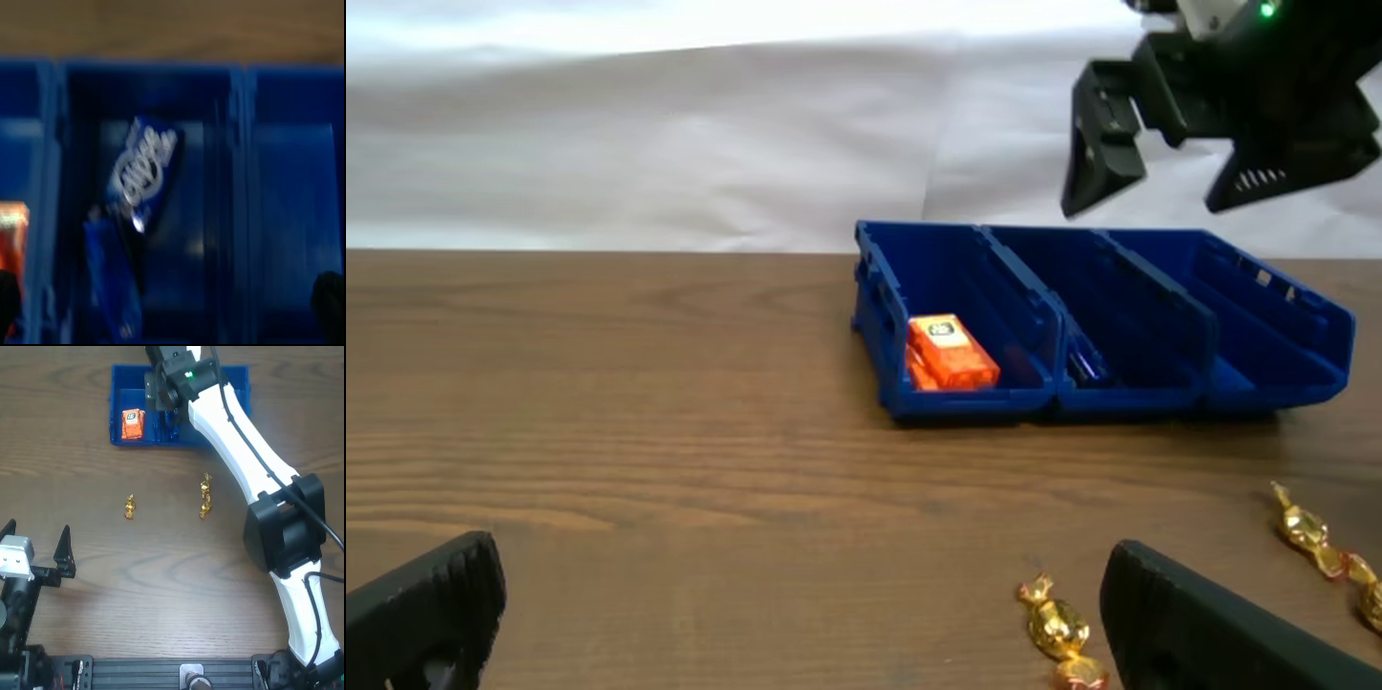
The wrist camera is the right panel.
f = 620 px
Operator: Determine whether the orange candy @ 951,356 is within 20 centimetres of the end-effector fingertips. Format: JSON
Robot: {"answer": false}
